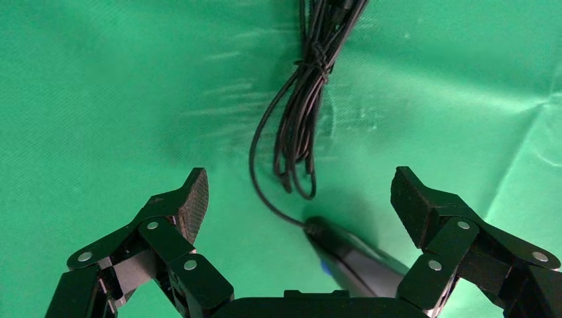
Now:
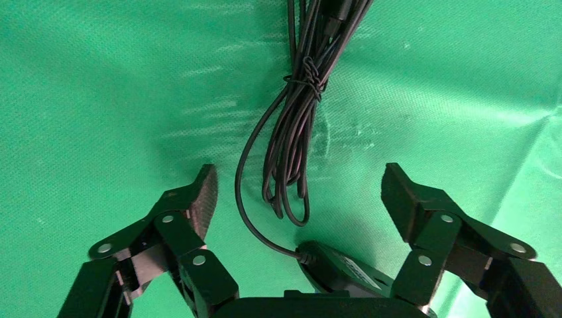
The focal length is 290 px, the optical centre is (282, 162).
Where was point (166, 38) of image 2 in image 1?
[191, 25]
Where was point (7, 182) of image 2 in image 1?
[50, 153]
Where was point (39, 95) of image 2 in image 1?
[80, 75]
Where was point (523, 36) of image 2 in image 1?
[516, 27]
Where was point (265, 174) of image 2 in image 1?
[276, 151]
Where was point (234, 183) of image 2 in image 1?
[248, 159]
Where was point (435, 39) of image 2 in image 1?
[433, 29]
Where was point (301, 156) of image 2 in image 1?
[309, 136]
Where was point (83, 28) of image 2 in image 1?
[120, 16]
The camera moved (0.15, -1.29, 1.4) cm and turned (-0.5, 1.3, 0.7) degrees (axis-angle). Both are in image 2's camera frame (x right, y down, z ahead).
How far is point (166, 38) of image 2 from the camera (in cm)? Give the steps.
In image 1: (191, 25)
Lens distortion: small
Without the rotation = (191, 25) rotated by (0.5, -1.3, -0.7) degrees = (182, 22)
Parallax in x = 182 - 166 = 16 px
Pixels from centre = 182 - 282 = -100 px
Depth = (focal length · move right - pixels from centre · move ahead) / parallax = (290 · 0.15 - (-100) · 1.4) / 16 = (43.5 - (-140)) / 16 = 183.5 / 16 = 11.5 cm
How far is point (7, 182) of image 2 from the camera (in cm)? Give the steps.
In image 1: (50, 153)
Lens distortion: small
Without the rotation = (50, 153) rotated by (0.5, -1.3, -0.7) degrees = (39, 153)
Parallax in x = 39 - 7 = 32 px
Pixels from centre = 39 - 282 = -243 px
Depth = (focal length · move right - pixels from centre · move ahead) / parallax = (290 · 0.15 - (-243) · 1.4) / 32 = (43.5 - (-340.2)) / 32 = 383.7 / 32 = 12.0 cm
